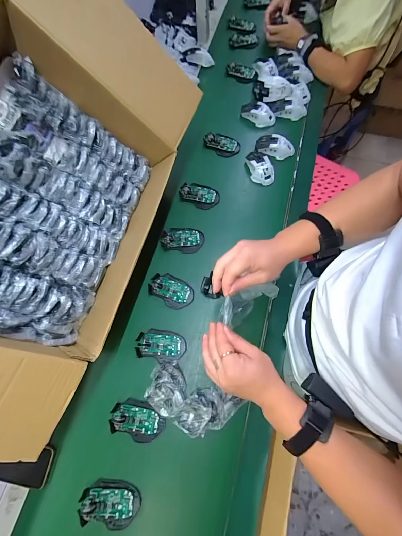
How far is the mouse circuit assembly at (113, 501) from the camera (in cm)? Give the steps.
Opposite edges: (78, 504), (141, 504)
True size ≈ 12.3 cm
Apparent size = 141 - 78 = 63 px
Focal length ≈ 240 px
Distance = focal length × true size / apparent size = 240 × 12.3 / 63 = 46.9 cm
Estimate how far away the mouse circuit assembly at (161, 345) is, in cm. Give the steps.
Opposite edges: (135, 341), (186, 348)
True size ≈ 12.2 cm
Apparent size = √((186 - 135)² + (348 - 341)²) = 51 px
Distance = focal length × true size / apparent size = 240 × 12.2 / 51 = 57.4 cm
